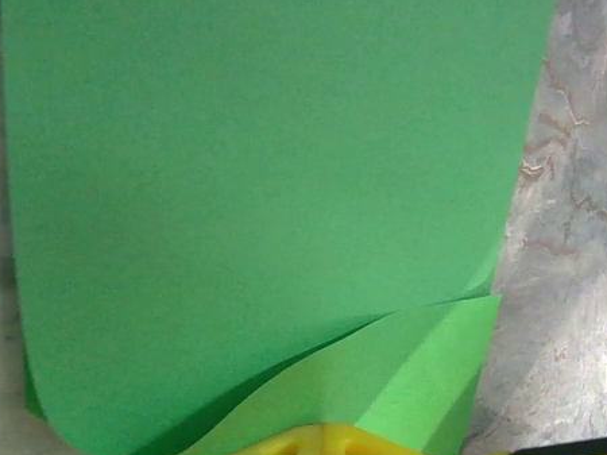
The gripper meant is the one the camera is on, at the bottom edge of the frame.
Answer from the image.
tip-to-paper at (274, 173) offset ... Left 0.6 centimetres, then up 5.1 centimetres, then back 0.1 centimetres
